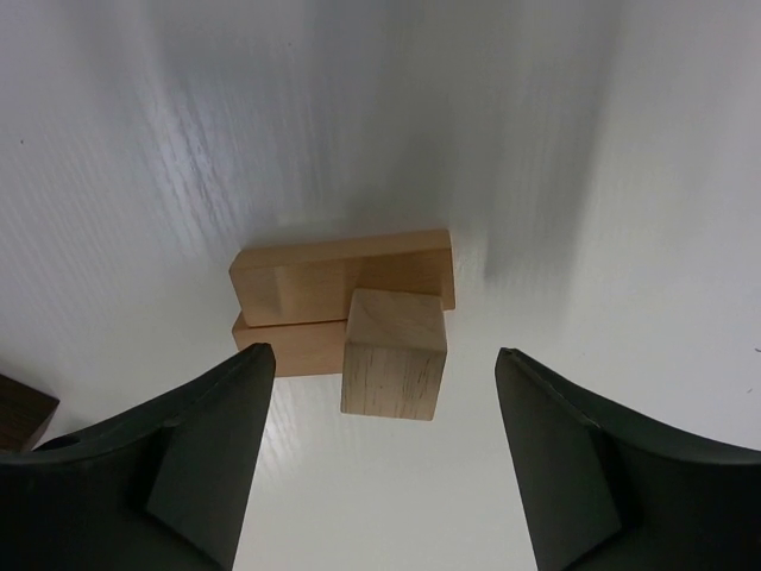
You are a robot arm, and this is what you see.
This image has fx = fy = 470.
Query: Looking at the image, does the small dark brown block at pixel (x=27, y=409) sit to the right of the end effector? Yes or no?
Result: no
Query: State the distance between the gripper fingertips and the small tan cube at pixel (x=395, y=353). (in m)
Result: about 0.015 meters
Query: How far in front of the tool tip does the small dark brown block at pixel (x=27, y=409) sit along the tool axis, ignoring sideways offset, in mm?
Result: about 13 millimeters
